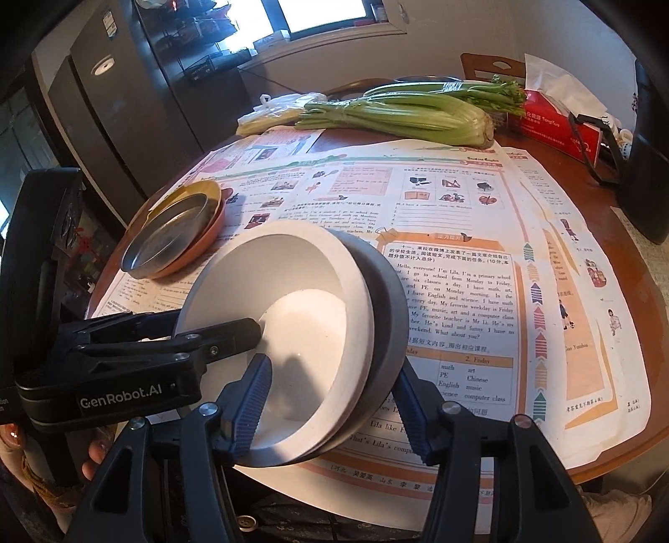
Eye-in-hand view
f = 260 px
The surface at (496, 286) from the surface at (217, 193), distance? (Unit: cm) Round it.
Straight line: 31 cm.
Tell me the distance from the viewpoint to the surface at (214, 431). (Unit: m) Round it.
It's 0.07 m away.
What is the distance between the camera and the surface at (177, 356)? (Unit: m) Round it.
It's 0.08 m away.
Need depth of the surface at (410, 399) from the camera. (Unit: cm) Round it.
Depth: 8 cm.
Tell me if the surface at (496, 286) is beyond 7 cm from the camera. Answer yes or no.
yes
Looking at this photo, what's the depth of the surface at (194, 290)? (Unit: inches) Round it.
About 5 in from the camera.
